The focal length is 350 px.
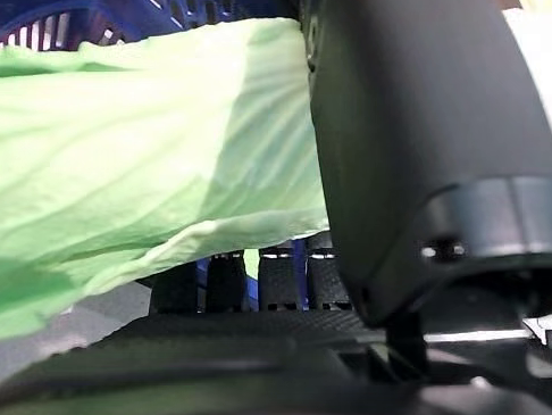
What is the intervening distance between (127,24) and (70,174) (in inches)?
13.21

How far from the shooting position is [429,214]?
47 millimetres

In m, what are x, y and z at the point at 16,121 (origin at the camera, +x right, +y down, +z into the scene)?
(-0.071, -0.024, 0.094)

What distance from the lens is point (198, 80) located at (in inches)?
4.28

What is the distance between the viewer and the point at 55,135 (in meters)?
0.096

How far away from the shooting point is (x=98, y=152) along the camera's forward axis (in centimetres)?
9.8

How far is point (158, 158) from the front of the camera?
0.333 feet

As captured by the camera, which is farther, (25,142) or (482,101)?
(25,142)

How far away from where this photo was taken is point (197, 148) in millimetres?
104

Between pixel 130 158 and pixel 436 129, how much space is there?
8.2 centimetres

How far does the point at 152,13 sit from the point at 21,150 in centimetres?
32.1

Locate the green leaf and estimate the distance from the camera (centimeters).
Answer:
(109,154), 9.9 centimeters

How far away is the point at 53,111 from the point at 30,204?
27 mm

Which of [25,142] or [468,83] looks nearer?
[468,83]

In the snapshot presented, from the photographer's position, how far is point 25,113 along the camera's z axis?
0.312ft

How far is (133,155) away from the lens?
10.0 centimetres

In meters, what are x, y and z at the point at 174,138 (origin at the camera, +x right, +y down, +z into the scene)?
(-0.030, -0.021, 0.103)
